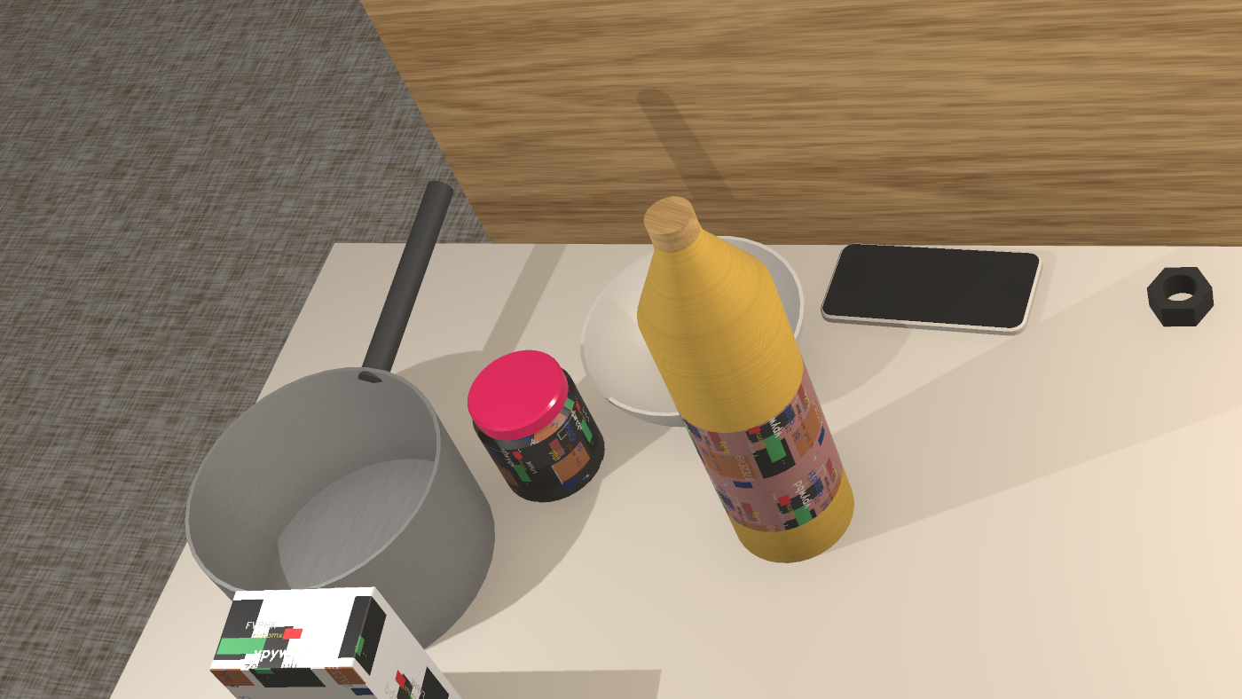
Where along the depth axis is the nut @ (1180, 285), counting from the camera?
1.25 m

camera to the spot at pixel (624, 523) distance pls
1.29 m

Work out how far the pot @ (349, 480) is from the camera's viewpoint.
1.39 m

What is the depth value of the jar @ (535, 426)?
1.25 m

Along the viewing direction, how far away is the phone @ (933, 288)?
1.33 m

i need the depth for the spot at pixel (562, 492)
1.31 m

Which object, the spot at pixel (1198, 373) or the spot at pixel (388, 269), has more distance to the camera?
The spot at pixel (388, 269)

